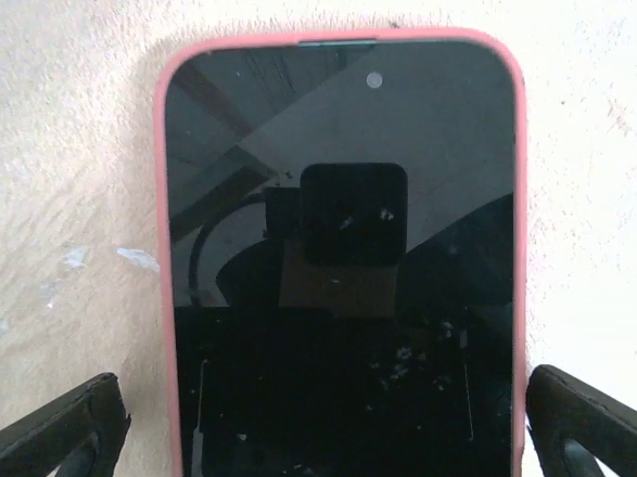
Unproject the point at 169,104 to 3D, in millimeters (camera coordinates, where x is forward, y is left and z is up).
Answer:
(86, 30, 27)

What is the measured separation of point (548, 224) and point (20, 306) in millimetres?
124

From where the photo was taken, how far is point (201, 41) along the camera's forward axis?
95 millimetres

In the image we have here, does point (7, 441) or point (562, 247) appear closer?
point (7, 441)

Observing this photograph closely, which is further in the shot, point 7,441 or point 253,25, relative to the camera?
point 253,25

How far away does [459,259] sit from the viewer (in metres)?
0.085

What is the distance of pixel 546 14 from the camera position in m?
0.093

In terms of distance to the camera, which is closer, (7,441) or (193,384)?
(7,441)

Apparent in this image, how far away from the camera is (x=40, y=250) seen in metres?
0.098

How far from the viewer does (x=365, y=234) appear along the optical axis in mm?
86

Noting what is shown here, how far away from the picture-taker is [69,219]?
9.7cm

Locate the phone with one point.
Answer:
(343, 289)

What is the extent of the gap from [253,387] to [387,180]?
0.051m

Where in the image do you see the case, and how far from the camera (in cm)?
(165, 268), 8.8 cm

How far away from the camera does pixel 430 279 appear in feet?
0.281

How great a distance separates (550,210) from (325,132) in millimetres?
54

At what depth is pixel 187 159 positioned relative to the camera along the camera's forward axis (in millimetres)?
86

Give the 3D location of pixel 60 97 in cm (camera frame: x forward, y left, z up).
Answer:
(9.6, 5.9, 3.2)
